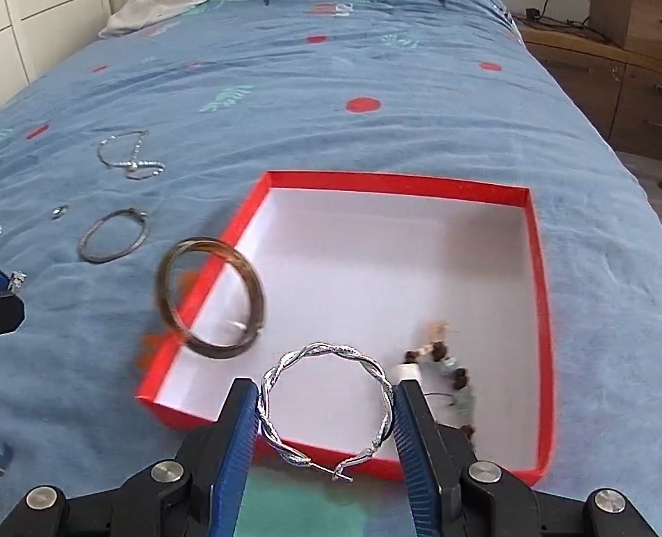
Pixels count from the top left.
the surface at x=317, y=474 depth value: 0.192 metres.
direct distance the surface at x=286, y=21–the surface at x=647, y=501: 1.107 metres.
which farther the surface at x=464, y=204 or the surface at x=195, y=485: The surface at x=464, y=204.
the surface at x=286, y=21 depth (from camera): 0.936 metres.
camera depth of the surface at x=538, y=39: 1.211 metres.
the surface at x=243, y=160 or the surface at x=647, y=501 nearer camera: The surface at x=647, y=501.
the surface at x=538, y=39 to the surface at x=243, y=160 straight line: 1.325 metres.
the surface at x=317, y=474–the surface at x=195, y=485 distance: 0.134 metres.
